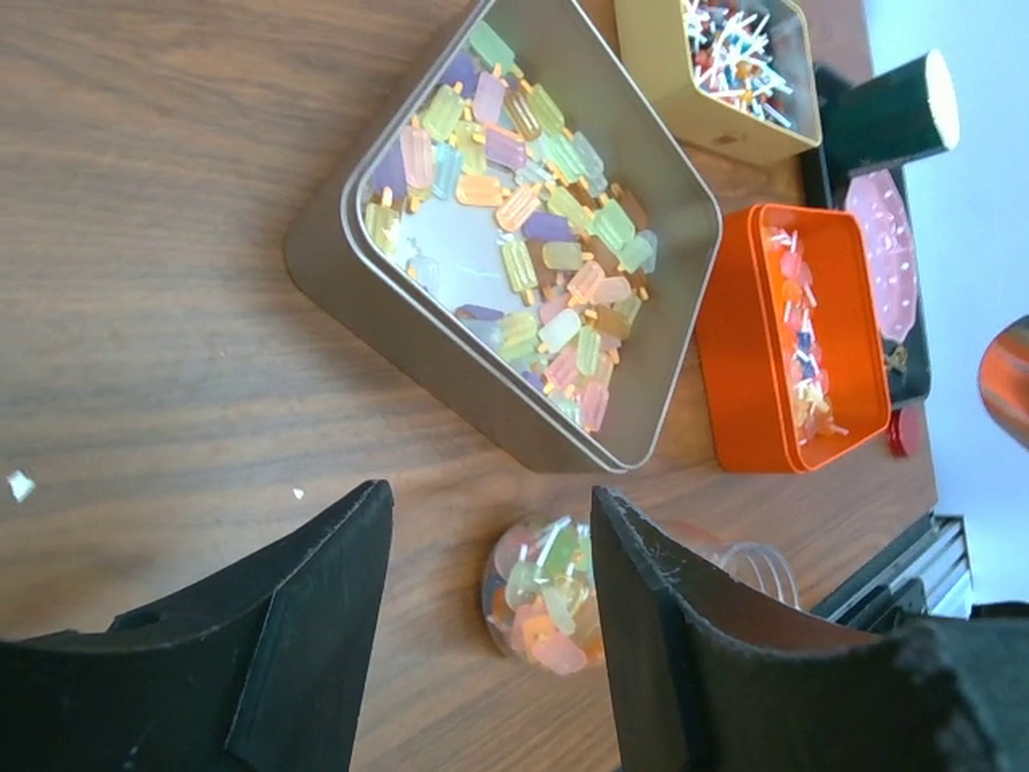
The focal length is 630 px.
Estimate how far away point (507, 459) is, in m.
0.32
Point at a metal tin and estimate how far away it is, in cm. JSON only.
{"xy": [333, 261], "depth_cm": 23.0}
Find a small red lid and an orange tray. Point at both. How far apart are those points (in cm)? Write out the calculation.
Small red lid: pixel (906, 430), depth ≈ 69.7 cm
Orange tray: pixel (742, 341), depth ≈ 42.4 cm
Difference in the image plane ≈ 29.1 cm
Depth difference = 69.7 − 42.4 = 27.3 cm
Total distance = √(difference in the image plane² + depth difference²) = √(29.1² + 27.3²) = 39.9 cm
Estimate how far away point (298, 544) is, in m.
0.10
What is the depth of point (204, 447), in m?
0.23
